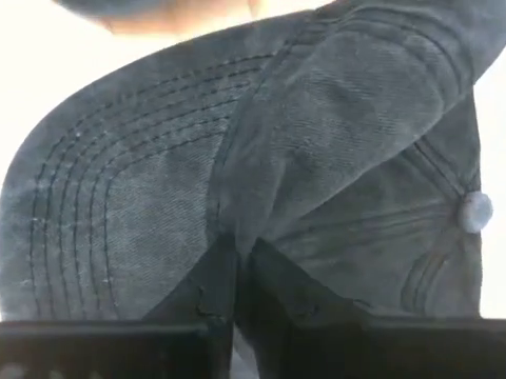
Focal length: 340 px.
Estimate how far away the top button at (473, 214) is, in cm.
13.6
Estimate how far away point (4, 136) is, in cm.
13.6
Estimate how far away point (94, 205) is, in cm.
11.2
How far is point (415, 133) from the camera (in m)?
0.109
